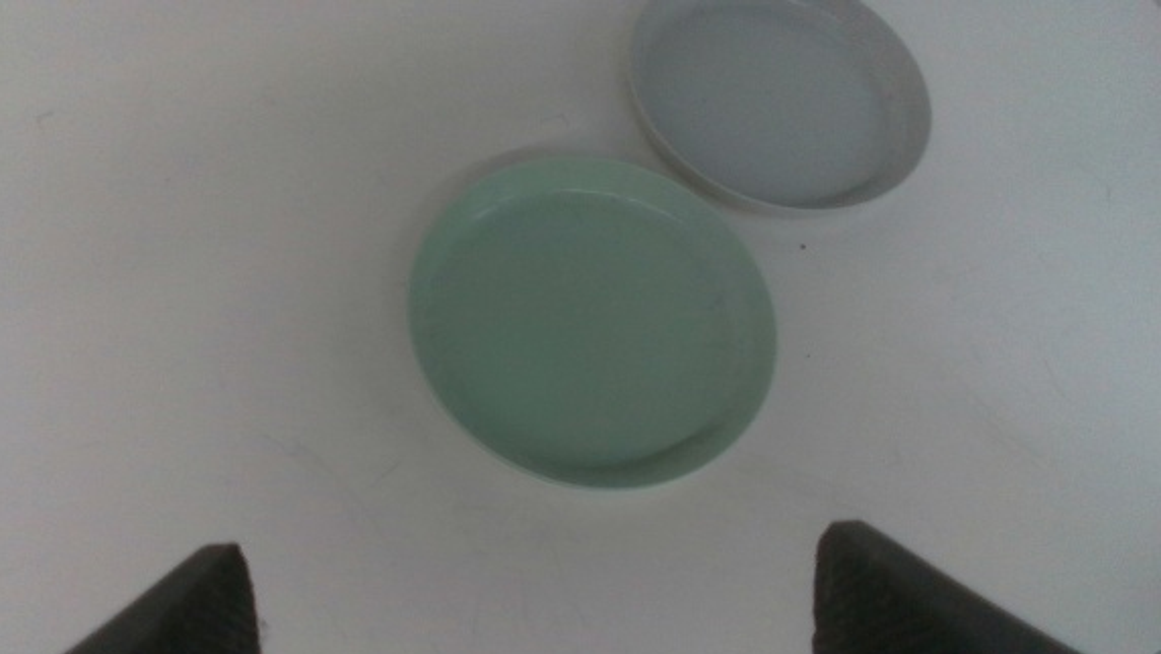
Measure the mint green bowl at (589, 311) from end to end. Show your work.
Actual size ≈ 18.1 cm
Endpoints: (411, 322), (772, 322)
Size in pixels = 772 - 411 = 361 px
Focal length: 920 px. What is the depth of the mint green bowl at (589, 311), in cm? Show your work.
Depth = focal length * actual size / size in pixels = 920 * 18.1 / 361 = 46.1 cm
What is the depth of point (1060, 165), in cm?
58.4
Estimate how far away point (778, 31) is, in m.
0.607
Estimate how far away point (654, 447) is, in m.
0.433
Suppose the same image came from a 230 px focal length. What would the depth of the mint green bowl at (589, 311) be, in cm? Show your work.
Depth = focal length * actual size / size in pixels = 230 * 18.1 / 361 = 11.5 cm
